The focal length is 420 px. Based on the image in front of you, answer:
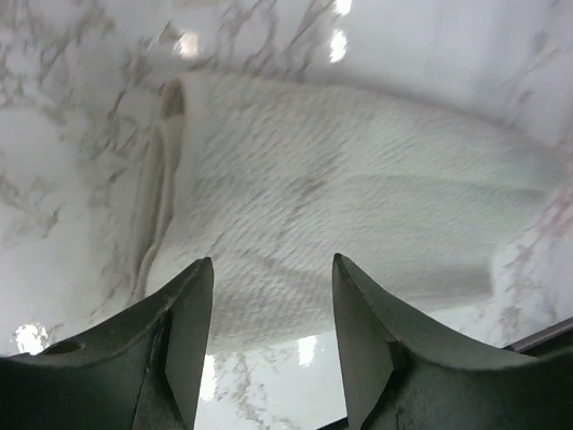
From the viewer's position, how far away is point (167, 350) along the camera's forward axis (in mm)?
88

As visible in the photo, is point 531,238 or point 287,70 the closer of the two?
point 287,70

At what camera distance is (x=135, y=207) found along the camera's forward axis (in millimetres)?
175

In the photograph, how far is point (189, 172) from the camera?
0.508ft

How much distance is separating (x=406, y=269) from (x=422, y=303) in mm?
35

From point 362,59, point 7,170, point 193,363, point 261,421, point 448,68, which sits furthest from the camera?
point 261,421

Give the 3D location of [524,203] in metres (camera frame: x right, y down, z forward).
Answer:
(0.150, -0.007, 0.268)

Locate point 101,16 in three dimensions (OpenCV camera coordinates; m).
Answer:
(-0.062, -0.066, 0.138)

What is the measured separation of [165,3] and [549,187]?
0.251m

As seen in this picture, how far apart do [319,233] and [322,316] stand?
51mm

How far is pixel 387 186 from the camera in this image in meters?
0.208

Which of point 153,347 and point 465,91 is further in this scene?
point 465,91

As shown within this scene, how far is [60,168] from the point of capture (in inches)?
6.07

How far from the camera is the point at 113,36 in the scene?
5.61 inches

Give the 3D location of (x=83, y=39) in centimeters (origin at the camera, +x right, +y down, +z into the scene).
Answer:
(-6.8, -5.9, 13.9)

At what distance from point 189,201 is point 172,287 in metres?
0.053

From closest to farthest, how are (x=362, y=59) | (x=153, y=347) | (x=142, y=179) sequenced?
(x=153, y=347), (x=142, y=179), (x=362, y=59)

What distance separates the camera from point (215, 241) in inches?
6.84

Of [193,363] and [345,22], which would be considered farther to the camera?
[345,22]

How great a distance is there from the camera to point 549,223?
345mm

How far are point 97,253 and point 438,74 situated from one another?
0.608 ft

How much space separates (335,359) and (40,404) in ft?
0.876

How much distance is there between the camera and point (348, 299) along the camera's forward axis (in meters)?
0.121
